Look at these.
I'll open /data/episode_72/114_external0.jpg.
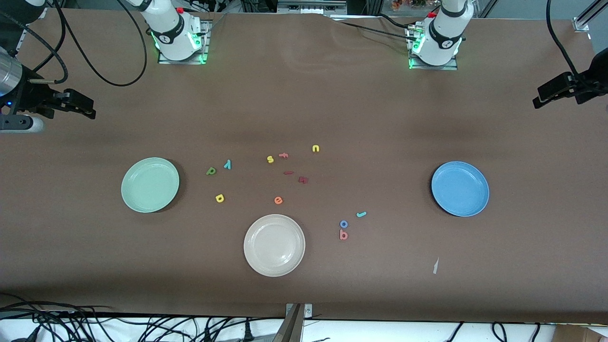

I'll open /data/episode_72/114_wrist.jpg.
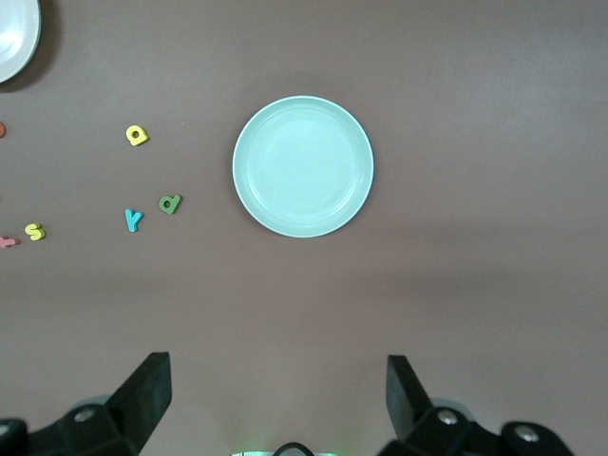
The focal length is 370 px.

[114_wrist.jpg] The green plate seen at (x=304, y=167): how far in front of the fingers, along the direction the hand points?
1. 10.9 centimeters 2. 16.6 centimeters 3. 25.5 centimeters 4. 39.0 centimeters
4
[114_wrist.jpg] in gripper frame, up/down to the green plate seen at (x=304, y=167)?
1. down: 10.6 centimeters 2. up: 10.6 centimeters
2
